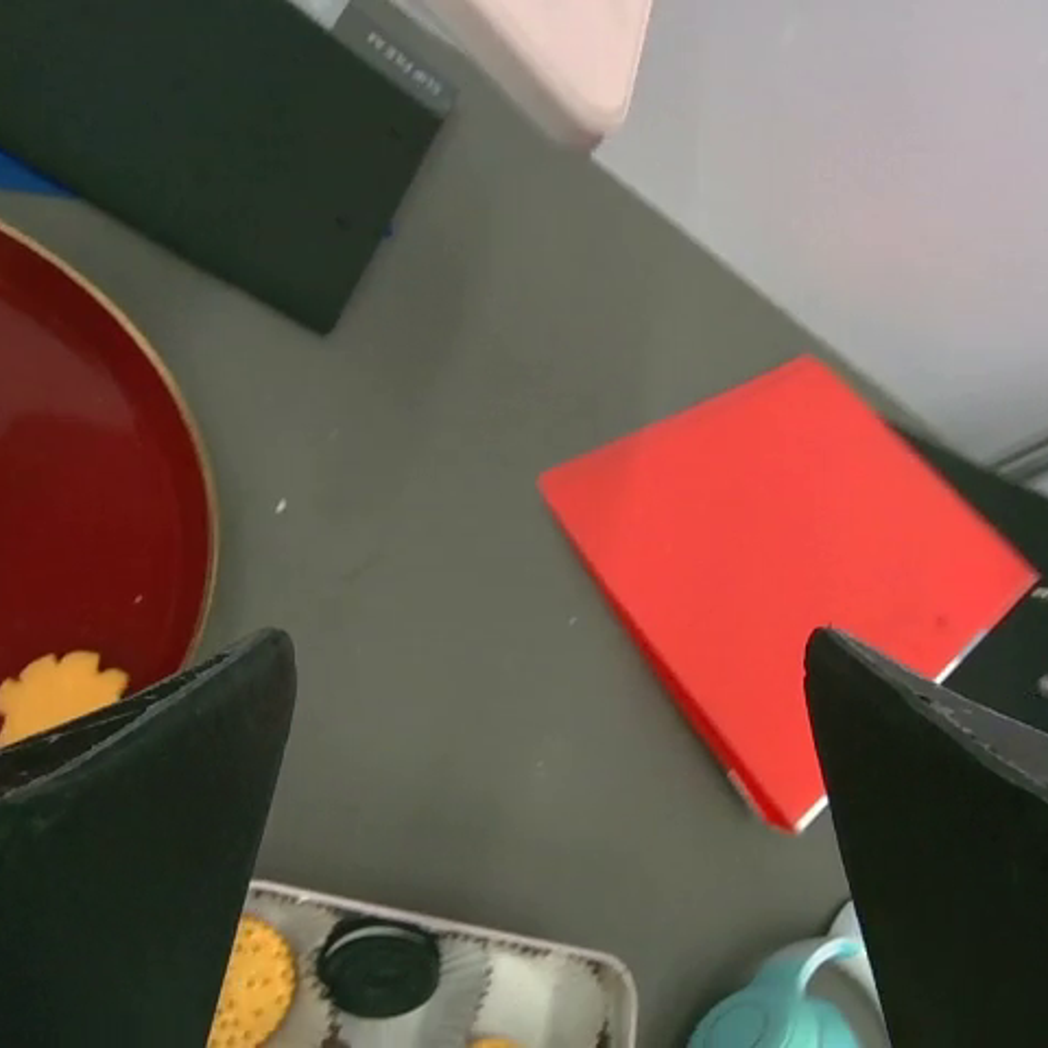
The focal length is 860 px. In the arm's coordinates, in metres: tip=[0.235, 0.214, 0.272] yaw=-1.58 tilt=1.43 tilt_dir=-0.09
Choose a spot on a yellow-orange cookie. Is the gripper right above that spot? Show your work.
Yellow-orange cookie: at (260, 977)
Going straight down, the gripper lands at: (212, 860)
Offset right in the image ≈ 0.021 m
Offset up in the image ≈ -0.042 m
Image right, in the arm's axes = (cos(yaw), sin(yaw)) = (cos(-1.58), sin(-1.58)) = (-0.009, -1.000)
Image up, in the arm's axes = (-sin(yaw), cos(yaw)) = (1.000, -0.009)
Move = offset right * image right + offset up * image up = 0.021 * (-0.009, -1.000) + (-0.042) * (1.000, -0.009) = (-0.042, -0.021) m
Target = tip + move = (0.235, 0.214) + (-0.042, -0.021) = (0.193, 0.193) m
Length of the move = sqrt((-0.042)^2 + (-0.021)^2) = 0.047 m
Lined up (within 0.02 m)? 0.047 >= 0.02, so no
